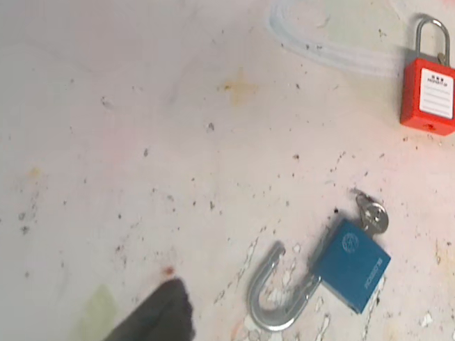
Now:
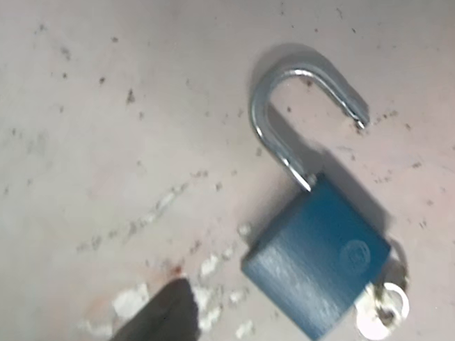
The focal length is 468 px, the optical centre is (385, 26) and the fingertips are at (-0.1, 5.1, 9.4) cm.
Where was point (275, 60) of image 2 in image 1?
[276, 153]
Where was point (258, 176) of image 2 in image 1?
[292, 216]
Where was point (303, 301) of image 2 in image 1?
[345, 292]
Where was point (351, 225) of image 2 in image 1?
[346, 227]
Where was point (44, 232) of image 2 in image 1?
[192, 301]
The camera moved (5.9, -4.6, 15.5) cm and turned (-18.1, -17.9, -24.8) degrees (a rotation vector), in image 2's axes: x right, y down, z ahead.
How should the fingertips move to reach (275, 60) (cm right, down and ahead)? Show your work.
Match in image 1: (276, 153)
Lens distortion: small
Without the rotation = (276, 153) rotated by (18.1, 17.9, 24.8) degrees = (412, -19)
Shift in x = 412 − 275 = 137 px
Pixels from centre = 412 − 385 = 27 px
Depth = (focal length × move right − pixels from centre × move ahead) / shift = (468 × 5.9 − 27 × 15.5) / 137 = (2761.2 − 418.5) / 137 = 2342.7 / 137 = 17.1 cm
Right of the camera = (x − centre x) × depth / focal length = (275 − 385) × 17.1 / 468 = -4.0 cm
Down from the camera = (y − centre y) × depth / focal length = (60 − 26) × 17.1 / 468 = 1.2 cm
Offset = (right, down, depth) − fingertips = (-4.0, 1.2, 17.1) − (-0.1, 5.1, 9.4) = (-3.9, -3.9, 7.7) cm
If I closed now, would that point be between the fingertips? no
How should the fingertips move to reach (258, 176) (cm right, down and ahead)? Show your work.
Match in image 1: (292, 216)
Lens distortion: small, but non-square pixels can throw off triangulation
Depth ≈ 16.1 cm
Right of the camera ≈ -4.4 cm
Down from the camera ≈ 4.8 cm
Offset = (right, down, depth) − fingertips = (-4.4, 4.8, 16.1) − (-0.1, 5.1, 9.4) = (-4.3, -0.3, 6.7) cm
If I closed now, would that point be between the fingertips? no
